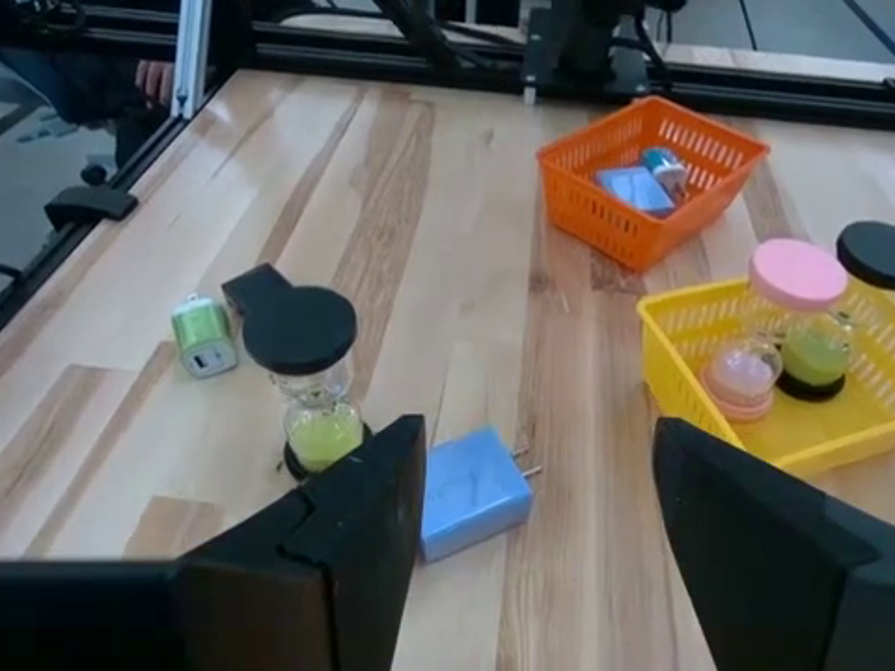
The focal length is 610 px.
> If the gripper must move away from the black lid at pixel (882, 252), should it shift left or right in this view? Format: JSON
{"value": "left"}
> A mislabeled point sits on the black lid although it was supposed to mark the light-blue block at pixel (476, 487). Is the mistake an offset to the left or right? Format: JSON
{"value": "right"}
